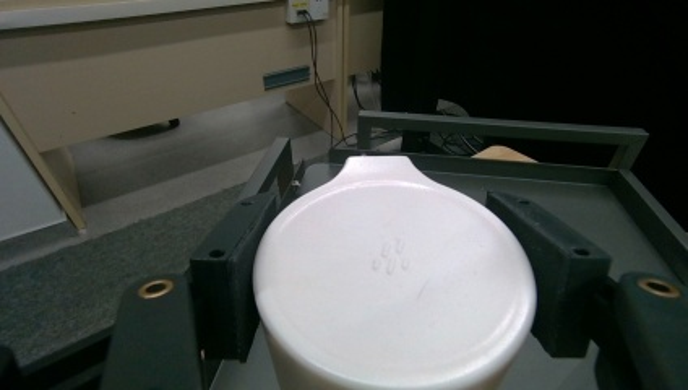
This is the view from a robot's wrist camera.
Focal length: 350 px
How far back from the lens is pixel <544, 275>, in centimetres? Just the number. 7.8
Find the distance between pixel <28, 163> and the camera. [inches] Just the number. 46.2
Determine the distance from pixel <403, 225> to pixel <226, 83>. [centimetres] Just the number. 145.3
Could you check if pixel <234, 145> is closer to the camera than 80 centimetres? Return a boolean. False
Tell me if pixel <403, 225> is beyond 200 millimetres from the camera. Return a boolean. False
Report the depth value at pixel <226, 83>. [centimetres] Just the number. 138.2
